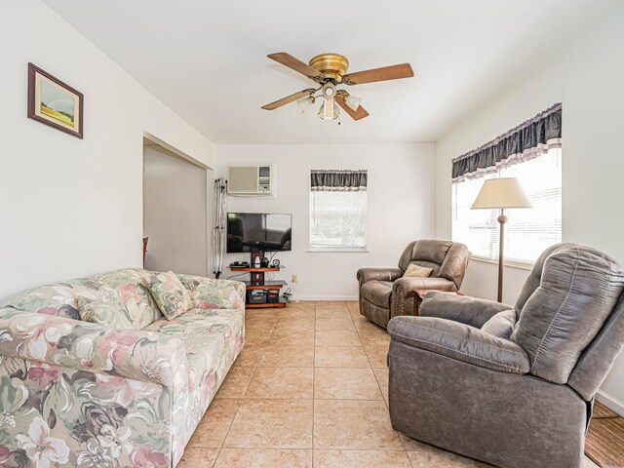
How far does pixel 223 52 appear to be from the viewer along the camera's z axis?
7.86 ft

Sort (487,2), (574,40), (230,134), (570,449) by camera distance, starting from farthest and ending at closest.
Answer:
(230,134)
(574,40)
(487,2)
(570,449)

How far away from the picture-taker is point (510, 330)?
164 cm

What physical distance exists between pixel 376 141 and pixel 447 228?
167cm

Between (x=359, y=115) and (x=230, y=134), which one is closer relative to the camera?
(x=359, y=115)

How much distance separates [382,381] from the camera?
2410mm

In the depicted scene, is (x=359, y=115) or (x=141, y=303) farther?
(x=359, y=115)

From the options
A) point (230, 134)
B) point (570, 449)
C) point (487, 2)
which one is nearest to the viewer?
point (570, 449)

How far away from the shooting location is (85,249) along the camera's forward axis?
7.39ft

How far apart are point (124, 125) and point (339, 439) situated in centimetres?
286

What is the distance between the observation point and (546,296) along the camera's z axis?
1364mm

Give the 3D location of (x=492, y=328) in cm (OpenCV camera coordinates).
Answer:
(94, 49, 166)

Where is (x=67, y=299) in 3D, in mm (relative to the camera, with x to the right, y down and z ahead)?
(-1341, 361, 1756)

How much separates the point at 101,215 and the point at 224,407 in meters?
1.67

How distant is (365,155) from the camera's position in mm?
5020

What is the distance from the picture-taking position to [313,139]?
4766 millimetres

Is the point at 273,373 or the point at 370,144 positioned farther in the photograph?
the point at 370,144

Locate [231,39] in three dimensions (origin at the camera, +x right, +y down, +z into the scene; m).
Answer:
(-0.56, -1.35, 2.22)

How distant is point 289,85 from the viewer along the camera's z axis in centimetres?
293

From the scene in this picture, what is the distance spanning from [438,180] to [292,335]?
10.5 ft

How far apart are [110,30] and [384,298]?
129 inches

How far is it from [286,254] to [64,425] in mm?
3773

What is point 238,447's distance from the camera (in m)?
1.69
